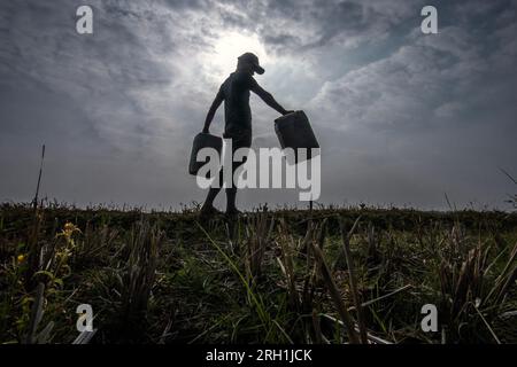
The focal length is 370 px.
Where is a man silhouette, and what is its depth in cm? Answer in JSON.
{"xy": [237, 120], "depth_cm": 384.5}
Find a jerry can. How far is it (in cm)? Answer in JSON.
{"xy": [295, 133], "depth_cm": 358.4}
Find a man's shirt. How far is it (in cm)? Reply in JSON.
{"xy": [237, 102], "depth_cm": 385.4}
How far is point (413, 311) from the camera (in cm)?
159.8
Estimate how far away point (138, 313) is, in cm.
154.0
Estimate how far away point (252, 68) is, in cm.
393.0
